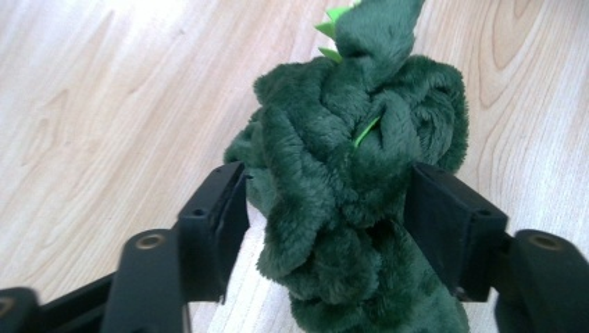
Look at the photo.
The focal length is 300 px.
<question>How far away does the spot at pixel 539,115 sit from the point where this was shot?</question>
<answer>17.6 centimeters.</answer>
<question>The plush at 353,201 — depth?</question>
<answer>9.8 centimeters.</answer>
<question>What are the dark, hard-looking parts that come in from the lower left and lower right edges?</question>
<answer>They are the fingers of a gripper.</answer>
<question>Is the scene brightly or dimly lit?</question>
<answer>The scene is brightly lit.</answer>
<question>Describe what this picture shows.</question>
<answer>A dark green, fuzzy plush item with bright green spikes lies bunched up on a light wood-grain surface between two black gripper fingers.</answer>
